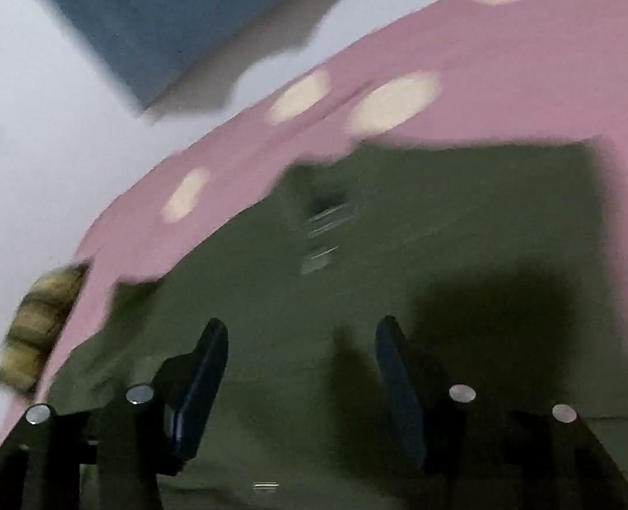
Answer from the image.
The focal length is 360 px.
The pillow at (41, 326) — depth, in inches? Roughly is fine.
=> 27 in
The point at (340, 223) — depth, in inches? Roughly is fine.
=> 13 in
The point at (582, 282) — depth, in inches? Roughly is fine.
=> 6 in
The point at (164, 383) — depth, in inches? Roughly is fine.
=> 3 in
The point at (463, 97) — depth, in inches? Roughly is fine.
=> 12 in
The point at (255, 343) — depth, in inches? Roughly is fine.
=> 12 in
